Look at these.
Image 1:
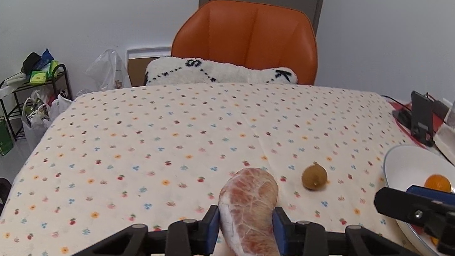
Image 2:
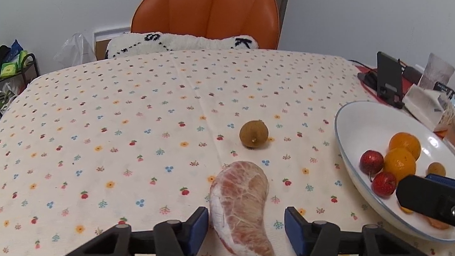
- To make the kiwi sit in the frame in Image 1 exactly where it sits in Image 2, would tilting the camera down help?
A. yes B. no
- A. yes
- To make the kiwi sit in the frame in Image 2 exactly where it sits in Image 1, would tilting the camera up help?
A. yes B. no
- A. yes
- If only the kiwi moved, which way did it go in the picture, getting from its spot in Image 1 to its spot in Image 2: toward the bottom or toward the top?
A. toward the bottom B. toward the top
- B. toward the top
